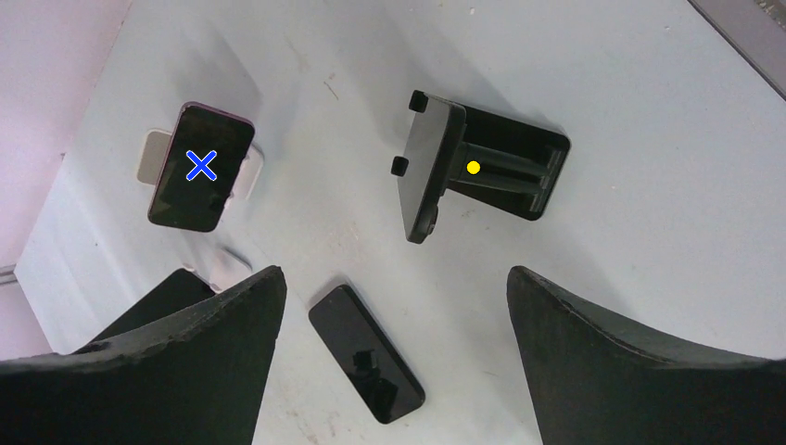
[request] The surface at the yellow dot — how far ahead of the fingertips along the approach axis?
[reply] Around 11.1 cm
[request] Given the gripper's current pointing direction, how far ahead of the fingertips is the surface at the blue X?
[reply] Around 22.2 cm
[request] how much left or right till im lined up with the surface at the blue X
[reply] 19.8 cm left
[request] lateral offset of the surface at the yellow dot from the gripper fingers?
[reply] 5.0 cm right
